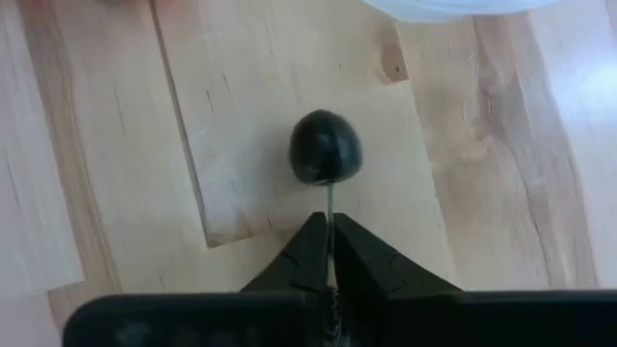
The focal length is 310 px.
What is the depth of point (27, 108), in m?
0.11
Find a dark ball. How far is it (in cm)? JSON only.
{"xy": [327, 147], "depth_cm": 10.2}
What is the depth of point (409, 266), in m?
0.07
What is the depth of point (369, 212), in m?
0.12
